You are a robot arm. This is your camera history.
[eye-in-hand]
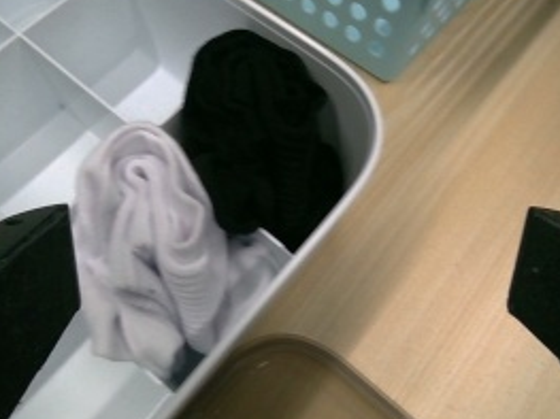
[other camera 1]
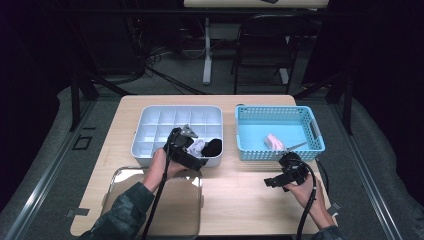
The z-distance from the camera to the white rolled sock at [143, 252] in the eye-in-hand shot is 15.0 centimetres.
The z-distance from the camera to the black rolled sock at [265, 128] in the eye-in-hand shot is 16.5 centimetres.
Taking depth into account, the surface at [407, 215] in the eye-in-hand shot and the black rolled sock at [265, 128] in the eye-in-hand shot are 10.3 centimetres apart.
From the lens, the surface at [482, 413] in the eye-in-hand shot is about 19.9 centimetres away.
